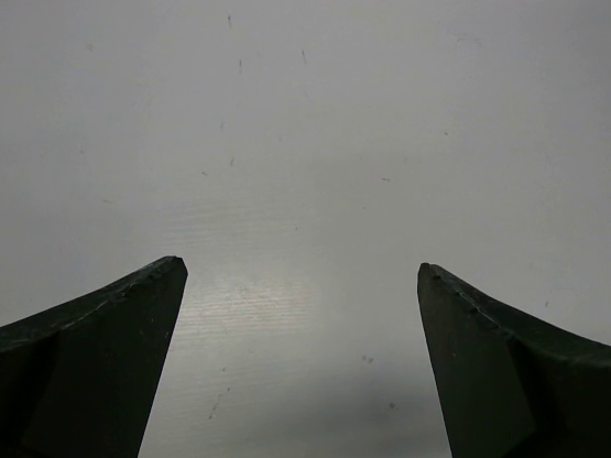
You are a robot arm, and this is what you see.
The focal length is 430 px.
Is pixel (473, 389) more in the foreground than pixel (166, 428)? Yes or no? Yes
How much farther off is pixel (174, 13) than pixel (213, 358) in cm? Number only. 8.5
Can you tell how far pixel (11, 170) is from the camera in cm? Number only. 39.6
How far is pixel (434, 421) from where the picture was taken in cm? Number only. 34.4
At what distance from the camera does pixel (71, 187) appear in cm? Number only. 39.2
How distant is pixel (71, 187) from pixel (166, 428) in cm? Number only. 22.5
